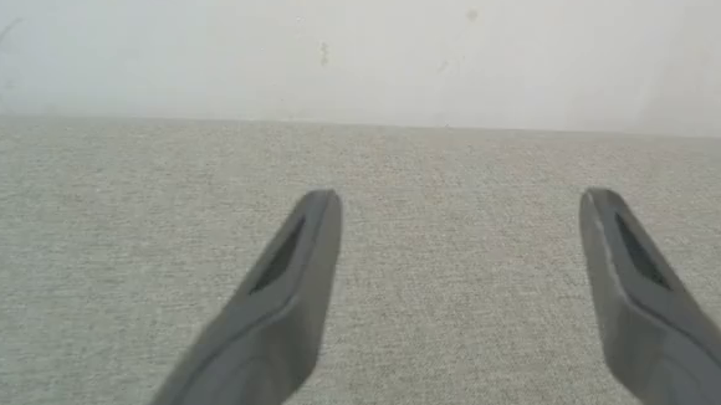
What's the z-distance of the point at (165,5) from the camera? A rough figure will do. 19 in
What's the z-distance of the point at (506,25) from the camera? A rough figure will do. 21 in
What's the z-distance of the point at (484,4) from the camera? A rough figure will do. 20 in
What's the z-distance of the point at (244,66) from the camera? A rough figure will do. 21 in
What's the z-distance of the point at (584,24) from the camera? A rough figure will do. 21 in
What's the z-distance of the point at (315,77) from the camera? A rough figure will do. 22 in
